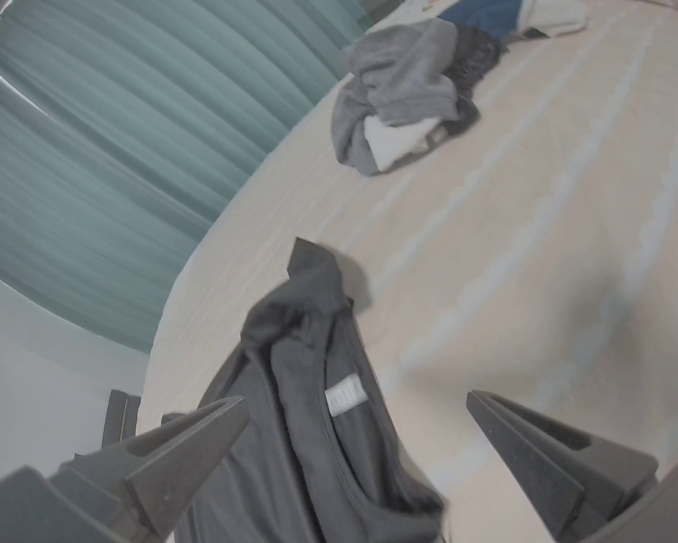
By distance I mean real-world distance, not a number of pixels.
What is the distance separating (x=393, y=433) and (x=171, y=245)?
1832mm

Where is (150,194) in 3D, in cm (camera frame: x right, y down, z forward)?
(-117.9, -48.2, 123.4)

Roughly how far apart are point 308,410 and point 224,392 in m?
0.178

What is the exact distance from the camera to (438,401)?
0.425 feet

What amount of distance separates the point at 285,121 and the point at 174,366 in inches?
52.16

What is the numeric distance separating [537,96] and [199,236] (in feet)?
5.847

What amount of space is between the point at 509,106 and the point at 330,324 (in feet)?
1.000

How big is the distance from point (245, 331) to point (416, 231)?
0.212 m

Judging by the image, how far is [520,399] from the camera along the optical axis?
0.098 meters

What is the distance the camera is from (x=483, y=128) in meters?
0.209

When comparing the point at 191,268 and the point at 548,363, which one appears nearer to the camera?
the point at 548,363

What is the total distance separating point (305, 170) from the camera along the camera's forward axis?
1.675ft

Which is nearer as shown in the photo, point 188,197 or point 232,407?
point 232,407

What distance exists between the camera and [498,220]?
0.157 m

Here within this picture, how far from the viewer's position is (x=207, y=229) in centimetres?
149.9

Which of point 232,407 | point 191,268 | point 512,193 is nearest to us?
point 232,407

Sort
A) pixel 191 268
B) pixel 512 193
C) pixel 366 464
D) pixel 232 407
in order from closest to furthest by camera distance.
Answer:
pixel 232 407, pixel 366 464, pixel 512 193, pixel 191 268

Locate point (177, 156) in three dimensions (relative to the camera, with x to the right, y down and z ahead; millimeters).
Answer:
(-950, -672, 1167)

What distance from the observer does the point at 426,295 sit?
172 millimetres

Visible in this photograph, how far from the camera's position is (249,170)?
135.5cm

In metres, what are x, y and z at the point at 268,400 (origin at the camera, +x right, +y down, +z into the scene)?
(-0.074, 0.133, 0.224)

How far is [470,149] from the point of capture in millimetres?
208
